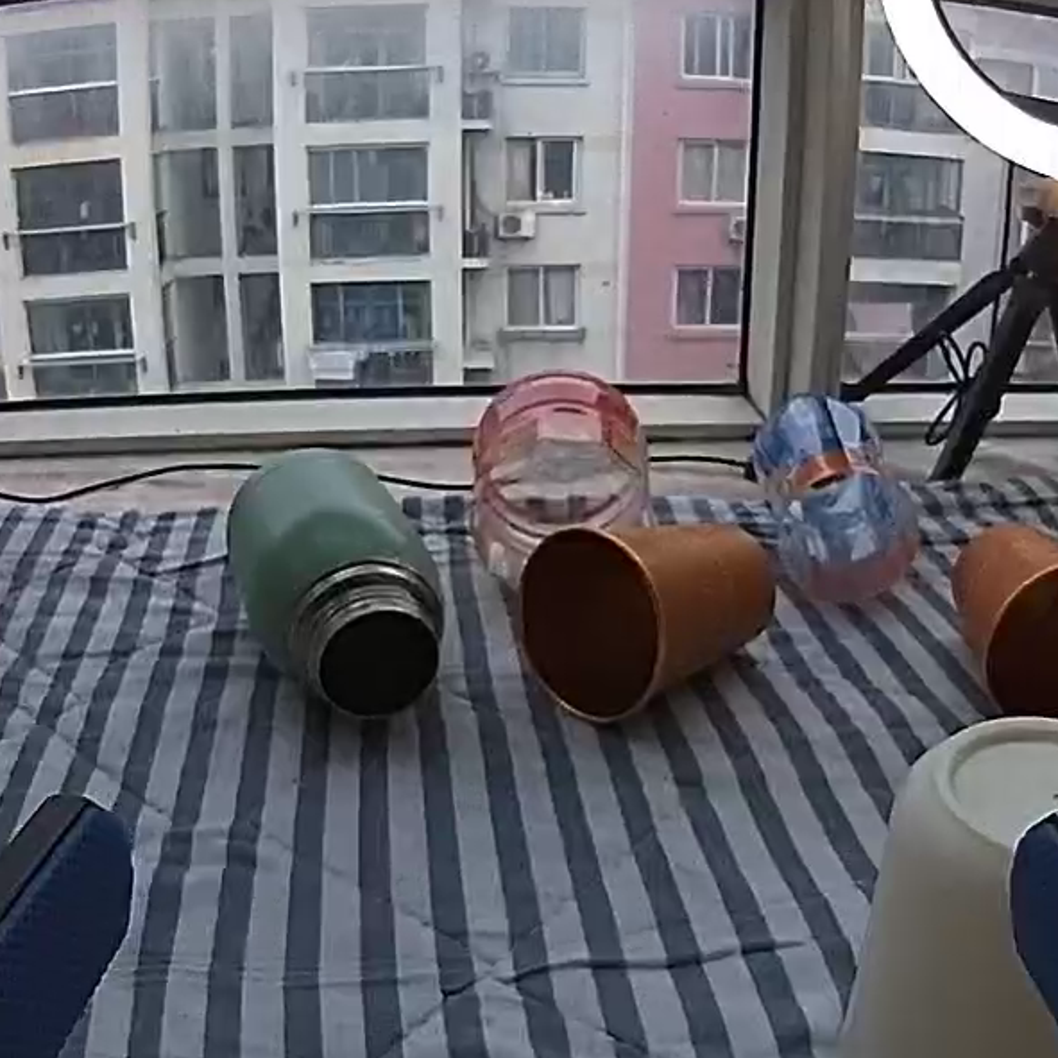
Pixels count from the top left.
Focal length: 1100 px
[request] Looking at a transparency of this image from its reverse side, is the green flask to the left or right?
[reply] right
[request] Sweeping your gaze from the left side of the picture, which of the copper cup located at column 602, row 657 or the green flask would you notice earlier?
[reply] the green flask
